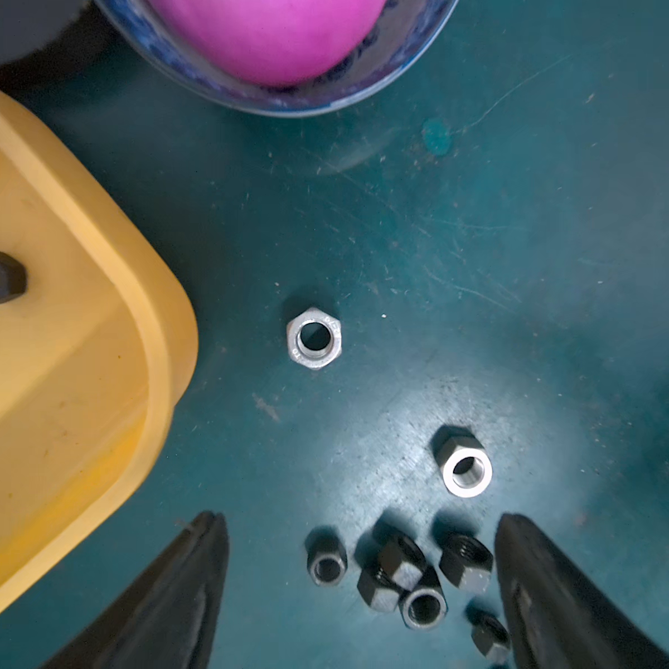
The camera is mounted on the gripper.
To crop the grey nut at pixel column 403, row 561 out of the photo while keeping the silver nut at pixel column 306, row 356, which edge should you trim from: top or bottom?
Bottom.
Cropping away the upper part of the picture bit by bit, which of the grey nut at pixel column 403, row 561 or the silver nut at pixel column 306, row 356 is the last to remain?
The grey nut.
